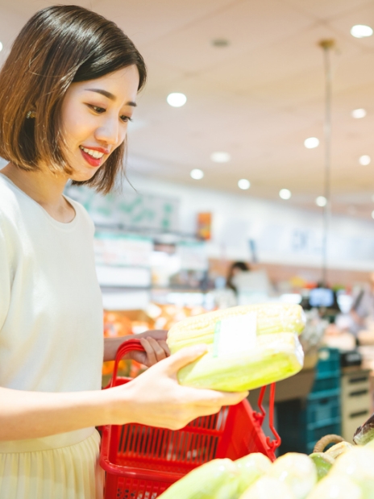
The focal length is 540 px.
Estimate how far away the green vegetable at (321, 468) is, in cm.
104.9
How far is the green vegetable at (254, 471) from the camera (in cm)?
88.0
